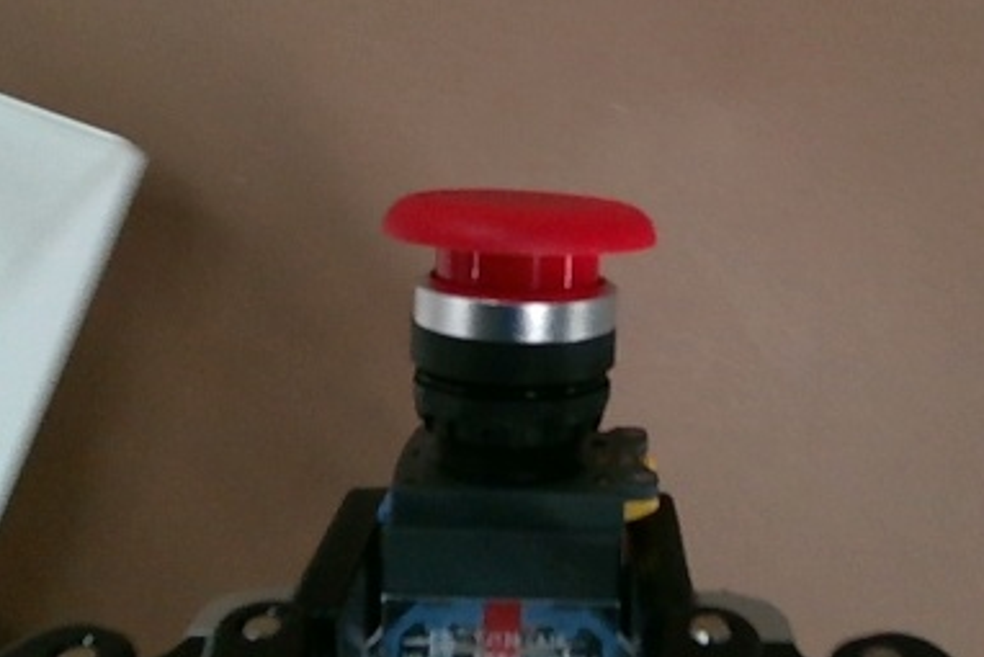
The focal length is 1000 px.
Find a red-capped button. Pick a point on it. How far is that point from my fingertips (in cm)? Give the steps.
Where the fingertips would meet: pixel (515, 552), depth ~ 16.4 cm
Red-capped button: pixel (508, 243), depth ~ 13.6 cm
Forward = object depth - fingertip depth = 13.6 - 16.4 = -2.8 cm
Right of the fingertips ~ 0.1 cm
Down from the fingertips ~ -5.2 cm
Total distance = sqrt(forward**2 + right**2 + down**2) = sqrt((-2.8)**2 + 0.1**2 + (-5.2)**2) = 5.9 cm
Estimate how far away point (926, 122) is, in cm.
43.7
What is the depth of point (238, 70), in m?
0.43
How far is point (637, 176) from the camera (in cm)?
43.2
